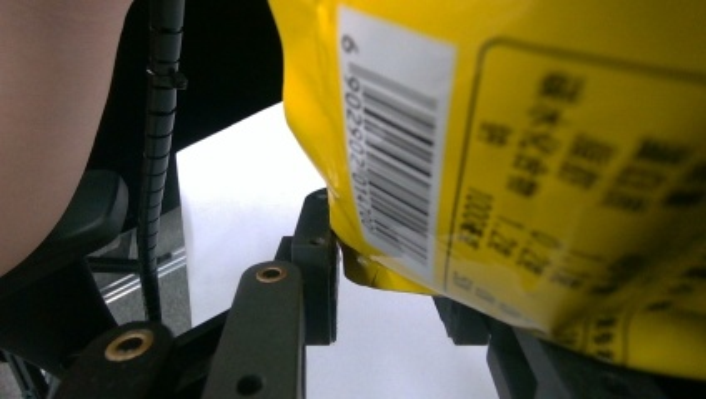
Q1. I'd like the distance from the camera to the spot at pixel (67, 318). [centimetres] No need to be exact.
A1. ~29 centimetres.

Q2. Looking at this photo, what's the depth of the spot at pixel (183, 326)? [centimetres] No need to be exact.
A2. ~107 centimetres.

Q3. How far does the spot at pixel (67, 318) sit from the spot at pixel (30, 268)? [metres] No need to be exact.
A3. ~0.09 metres.

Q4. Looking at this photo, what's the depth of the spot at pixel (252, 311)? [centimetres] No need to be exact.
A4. ~6 centimetres.

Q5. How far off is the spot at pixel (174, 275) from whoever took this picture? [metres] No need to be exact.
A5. ~1.20 metres.

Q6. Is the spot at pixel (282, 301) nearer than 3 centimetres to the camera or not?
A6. No.

